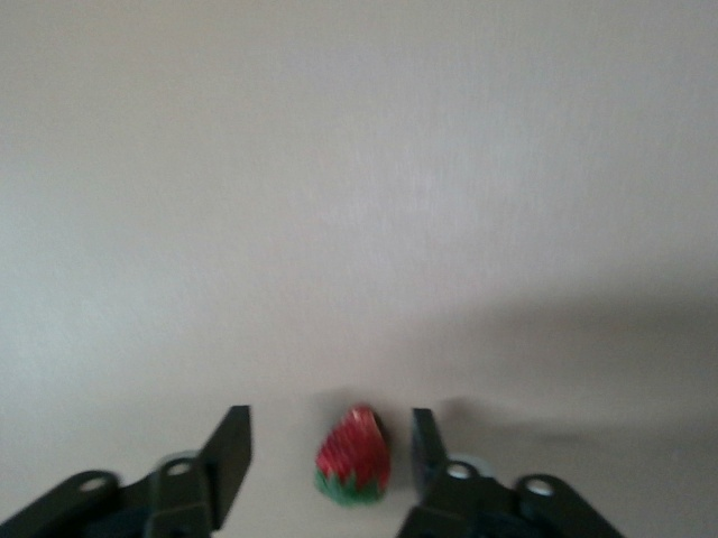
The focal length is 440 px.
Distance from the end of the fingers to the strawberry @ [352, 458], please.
2.2 centimeters

